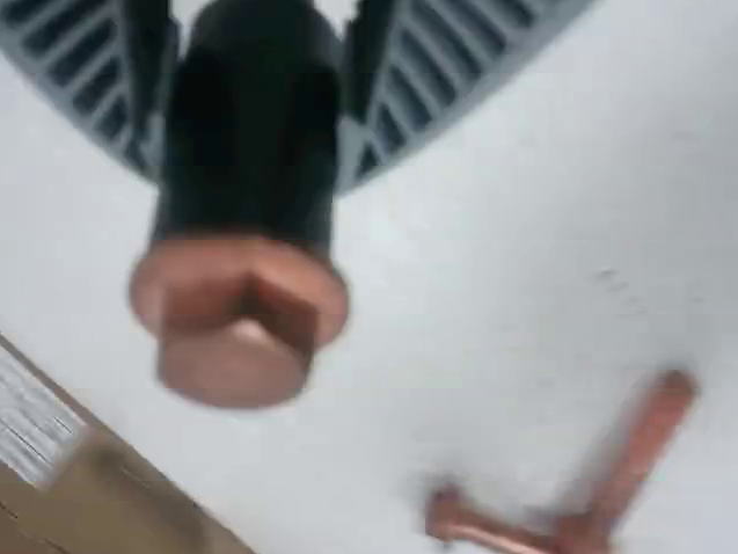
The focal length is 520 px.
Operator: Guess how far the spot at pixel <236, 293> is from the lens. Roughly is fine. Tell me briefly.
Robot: 0.09 metres or so.
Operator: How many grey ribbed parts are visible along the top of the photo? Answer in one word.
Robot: Two
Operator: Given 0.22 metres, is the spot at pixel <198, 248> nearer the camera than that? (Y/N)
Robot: Y
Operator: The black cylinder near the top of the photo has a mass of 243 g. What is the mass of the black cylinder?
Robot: The black cylinder has a mass of 243 g.
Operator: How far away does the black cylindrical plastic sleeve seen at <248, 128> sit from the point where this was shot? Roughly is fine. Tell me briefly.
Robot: Roughly 0.10 metres.
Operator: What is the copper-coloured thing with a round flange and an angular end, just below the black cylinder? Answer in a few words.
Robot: It looks like a bolt head
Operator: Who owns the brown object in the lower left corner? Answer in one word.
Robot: Unknown
